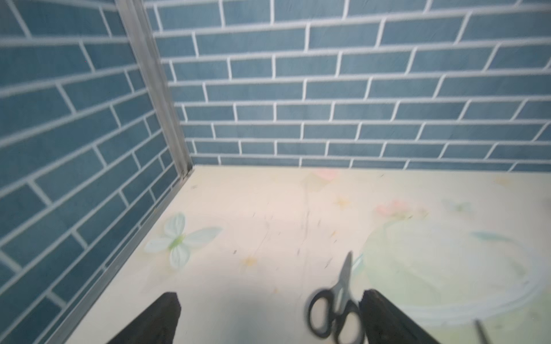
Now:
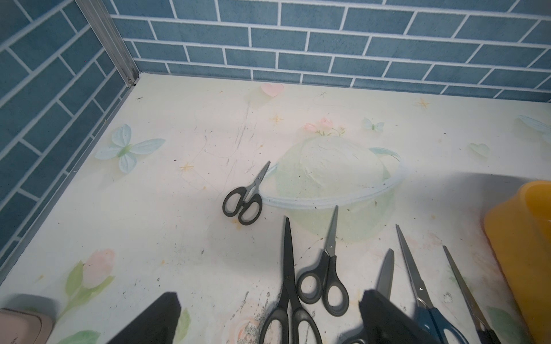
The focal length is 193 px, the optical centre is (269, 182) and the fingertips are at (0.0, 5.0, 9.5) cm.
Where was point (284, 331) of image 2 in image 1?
out of view
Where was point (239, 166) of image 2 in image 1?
[314, 259]
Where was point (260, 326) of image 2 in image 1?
out of view
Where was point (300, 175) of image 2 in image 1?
[399, 270]
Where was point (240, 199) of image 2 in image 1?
[329, 309]
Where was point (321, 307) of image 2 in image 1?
out of view
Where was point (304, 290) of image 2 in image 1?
out of view
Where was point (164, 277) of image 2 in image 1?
out of view
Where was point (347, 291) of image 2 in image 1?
out of view
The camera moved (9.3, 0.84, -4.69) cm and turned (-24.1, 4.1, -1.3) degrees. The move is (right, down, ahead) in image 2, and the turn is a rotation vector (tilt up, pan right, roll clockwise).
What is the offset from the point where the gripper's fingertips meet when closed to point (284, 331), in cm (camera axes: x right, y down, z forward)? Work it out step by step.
Same point in image 1: out of view, so can't triangulate
Depth by eye ≈ 21.8 cm
Right of the camera ≈ 1.7 cm
Down from the camera ≈ 15.7 cm
From the fingertips = (right, down, depth) - fingertips = (1.7, 15.7, 21.8) - (0.0, 5.0, 9.5) = (1.7, 10.7, 12.3) cm
Between the fingers? no
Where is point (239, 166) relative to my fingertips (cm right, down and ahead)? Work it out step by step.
Same point in image 1: (314, 259)
Lens distortion: small
With the camera's turn undone = (314, 259) rotated by (24.1, -4.1, 1.3) degrees = (296, 174)
Parallax in x = 296 - 239 = 57 px
Pixels from centre = 296 - 269 = 27 px
Depth = (focal length × move right - pixels from centre × move ahead) / parallax = (193 × 9.3 - 27 × (-4.69)) / 57 = (1794.9 - (-126.63)) / 57 = 1921.53 / 57 = 33.7 cm
Right of the camera ≈ -5.3 cm
Down from the camera ≈ -2.6 cm
From the fingertips = (right, down, depth) - fingertips = (-5.3, -2.6, 33.7) - (0.0, 5.0, 9.5) = (-5.3, -7.6, 24.2) cm
Between the fingers? no
